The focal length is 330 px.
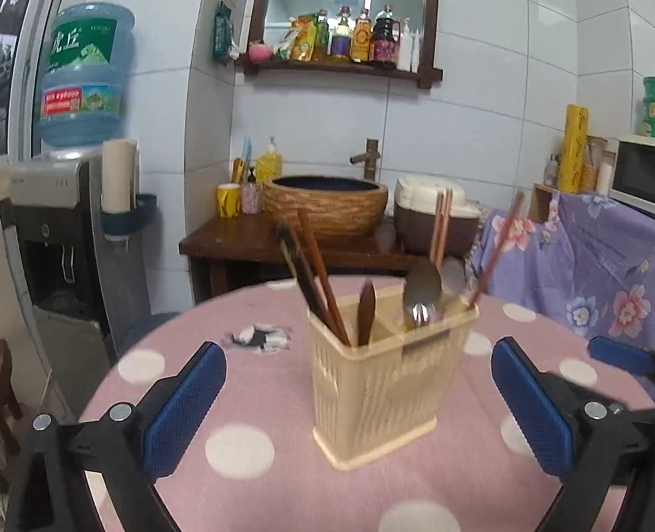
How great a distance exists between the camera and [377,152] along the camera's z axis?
1131mm

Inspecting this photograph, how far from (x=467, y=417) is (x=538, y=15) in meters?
1.583

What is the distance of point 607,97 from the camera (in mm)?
833

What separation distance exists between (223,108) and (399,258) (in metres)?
0.809

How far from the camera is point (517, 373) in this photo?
8.5 centimetres

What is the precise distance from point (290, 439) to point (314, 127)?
1101 millimetres

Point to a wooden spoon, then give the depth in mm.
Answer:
(366, 312), 281 mm

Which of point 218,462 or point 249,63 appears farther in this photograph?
point 249,63

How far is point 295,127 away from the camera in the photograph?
45.84 inches

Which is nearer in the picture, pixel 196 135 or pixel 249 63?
pixel 196 135

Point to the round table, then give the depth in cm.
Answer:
(261, 522), 21.7 cm

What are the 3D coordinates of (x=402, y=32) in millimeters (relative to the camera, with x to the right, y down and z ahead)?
(249, -836, 944)

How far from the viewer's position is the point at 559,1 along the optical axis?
85.2cm

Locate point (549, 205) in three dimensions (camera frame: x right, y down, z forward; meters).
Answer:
(0.902, -0.238, 1.115)

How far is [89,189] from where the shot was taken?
613mm

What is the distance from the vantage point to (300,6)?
0.989 m

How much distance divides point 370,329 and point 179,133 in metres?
0.803

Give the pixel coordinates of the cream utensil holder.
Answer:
(390,382)

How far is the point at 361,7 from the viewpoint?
972 millimetres

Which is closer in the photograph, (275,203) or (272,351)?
(272,351)
